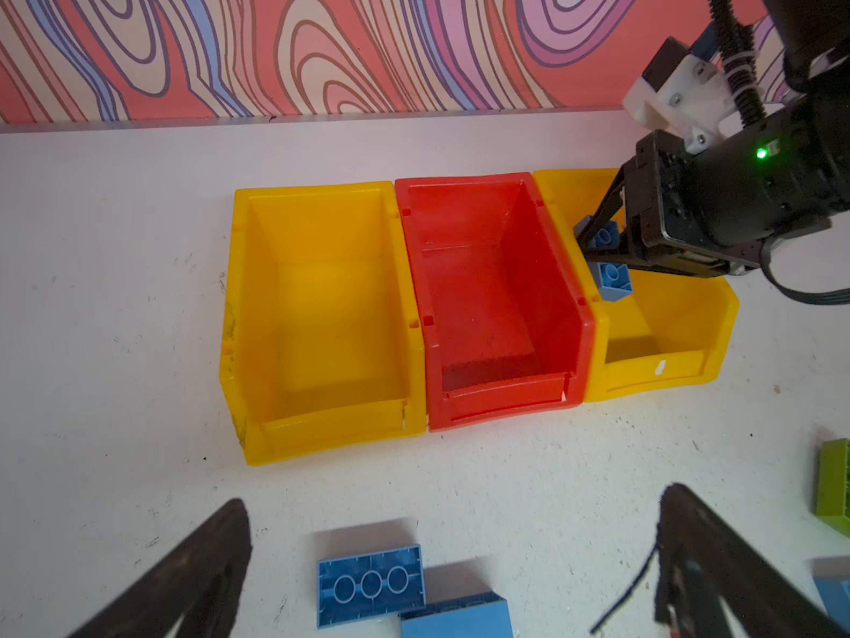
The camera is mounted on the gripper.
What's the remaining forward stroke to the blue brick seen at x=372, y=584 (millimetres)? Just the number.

68

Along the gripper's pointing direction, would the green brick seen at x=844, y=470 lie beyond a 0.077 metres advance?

Yes

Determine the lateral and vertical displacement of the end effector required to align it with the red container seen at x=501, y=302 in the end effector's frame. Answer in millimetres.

76 to the right, 54 down

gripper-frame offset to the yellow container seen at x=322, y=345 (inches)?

3.2 to the left, 2.7 down, 7.9 forward

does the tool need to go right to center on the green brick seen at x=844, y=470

Yes

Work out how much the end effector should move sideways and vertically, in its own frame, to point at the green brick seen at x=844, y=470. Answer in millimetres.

328 to the right, 138 down

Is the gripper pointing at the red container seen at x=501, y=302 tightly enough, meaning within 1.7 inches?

No

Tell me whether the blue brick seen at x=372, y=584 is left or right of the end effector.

left

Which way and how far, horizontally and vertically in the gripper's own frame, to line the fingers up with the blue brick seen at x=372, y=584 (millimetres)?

30 to the left, 150 down

